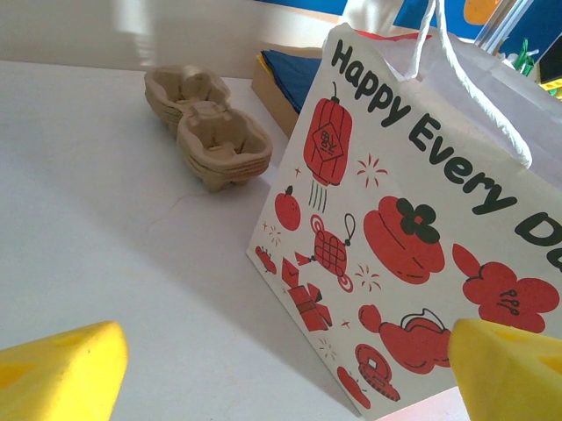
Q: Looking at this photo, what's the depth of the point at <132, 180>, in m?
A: Around 0.424m.
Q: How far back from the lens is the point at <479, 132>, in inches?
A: 6.3in, roughly.
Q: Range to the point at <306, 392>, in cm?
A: Close to 31.6cm.
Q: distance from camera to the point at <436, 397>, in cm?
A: It's about 34.6cm away.
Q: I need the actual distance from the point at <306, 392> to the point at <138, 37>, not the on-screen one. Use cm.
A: approx 58.2cm
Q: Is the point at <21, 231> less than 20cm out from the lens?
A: Nope.
